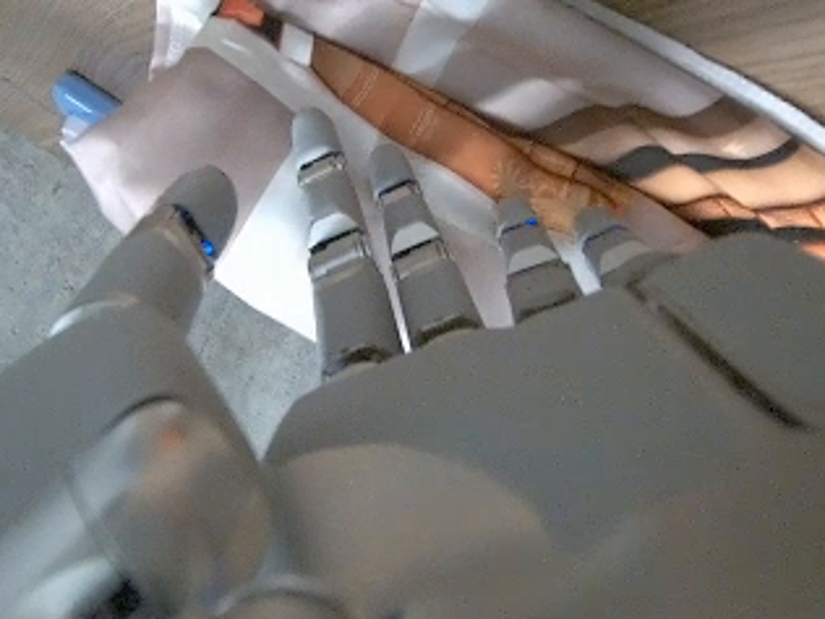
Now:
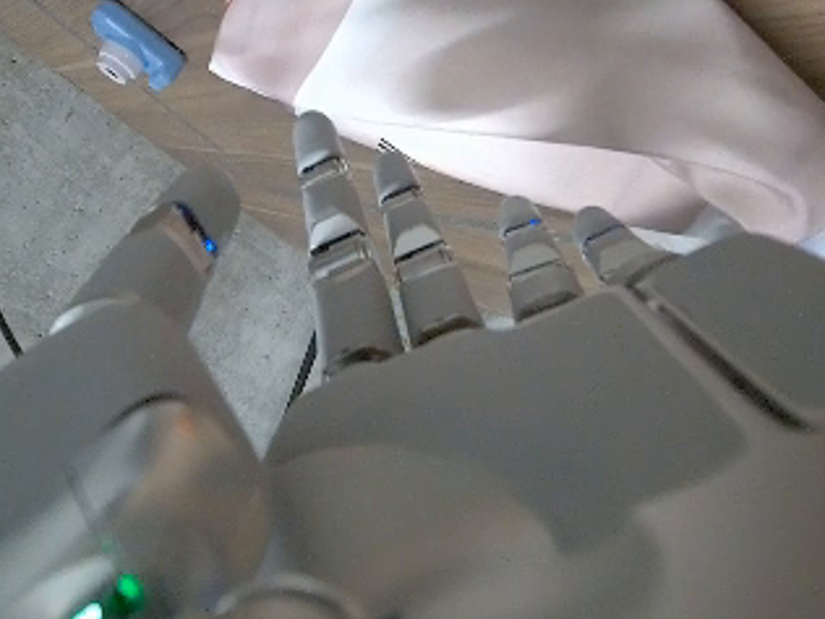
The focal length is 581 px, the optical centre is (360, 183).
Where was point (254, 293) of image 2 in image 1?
[261, 360]
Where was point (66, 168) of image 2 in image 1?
[54, 245]
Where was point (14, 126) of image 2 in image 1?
out of view
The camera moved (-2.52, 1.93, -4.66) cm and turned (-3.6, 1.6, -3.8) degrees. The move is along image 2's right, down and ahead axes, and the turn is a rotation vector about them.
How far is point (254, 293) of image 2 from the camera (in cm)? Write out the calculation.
Match in image 1: (261, 360)
Lens distortion: small, but non-square pixels can throw off triangulation
Depth ≈ 108.5 cm
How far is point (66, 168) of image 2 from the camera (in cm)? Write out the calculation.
Match in image 1: (54, 245)
Lens distortion: small
Corrected for the turn = (54, 245) rotated by (3.6, -1.6, 3.8) degrees = (32, 188)
Disparity in x = 32 - 66 = -34 px
Pixels from centre = 32 - 360 = -328 px
Depth = (focal length × move right - pixels from centre × move ahead) / disparity = (581 × (-2.52) - (-328) × (-4.66)) / (-34) = (-1464.12 - 1528.48) / (-34) = -2992.6 / (-34) = 88.0 cm
